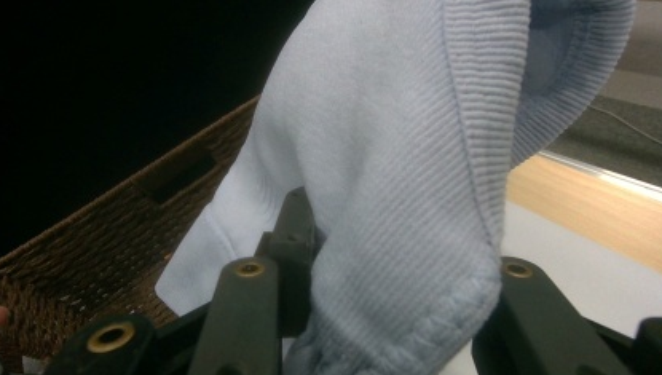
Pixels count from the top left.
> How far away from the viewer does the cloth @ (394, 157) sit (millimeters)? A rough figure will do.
67
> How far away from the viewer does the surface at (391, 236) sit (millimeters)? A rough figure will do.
64
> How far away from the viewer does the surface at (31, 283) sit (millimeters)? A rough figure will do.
336
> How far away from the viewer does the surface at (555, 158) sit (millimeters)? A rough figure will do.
420
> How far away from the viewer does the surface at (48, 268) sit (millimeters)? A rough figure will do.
341
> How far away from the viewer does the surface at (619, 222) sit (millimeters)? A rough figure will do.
348
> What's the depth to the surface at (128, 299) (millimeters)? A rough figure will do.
396
